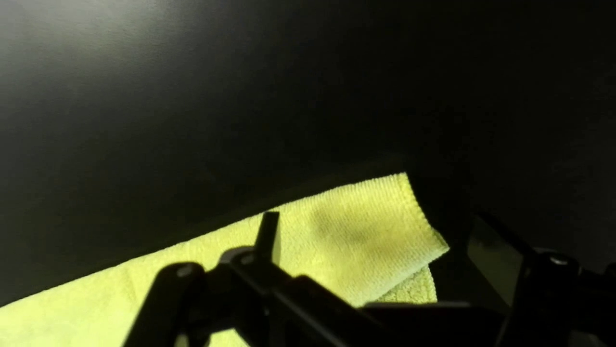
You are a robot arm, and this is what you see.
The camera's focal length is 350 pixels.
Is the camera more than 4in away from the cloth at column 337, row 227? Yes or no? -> Yes
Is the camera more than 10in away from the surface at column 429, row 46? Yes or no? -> No
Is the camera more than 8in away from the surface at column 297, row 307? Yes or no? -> No
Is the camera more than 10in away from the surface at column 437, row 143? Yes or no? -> No
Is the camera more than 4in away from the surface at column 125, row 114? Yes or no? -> Yes
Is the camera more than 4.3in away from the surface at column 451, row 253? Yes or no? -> Yes
